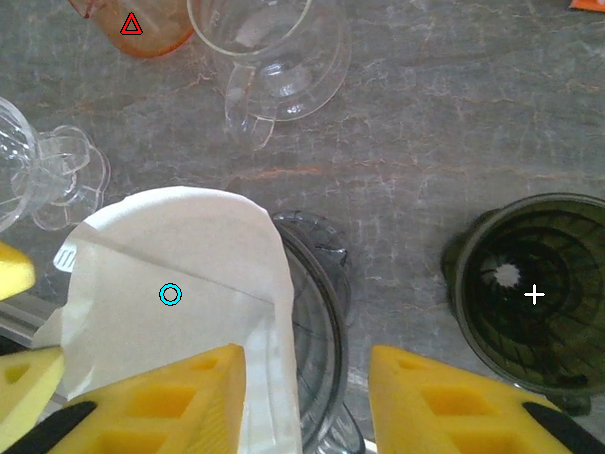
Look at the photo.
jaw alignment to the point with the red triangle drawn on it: left 6 inches, up 4 inches
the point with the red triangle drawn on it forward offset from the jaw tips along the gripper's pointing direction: 12 inches
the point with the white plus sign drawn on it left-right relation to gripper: right
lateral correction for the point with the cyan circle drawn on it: left 2 inches
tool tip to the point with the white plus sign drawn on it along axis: 6 inches
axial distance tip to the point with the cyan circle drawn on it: 2 inches
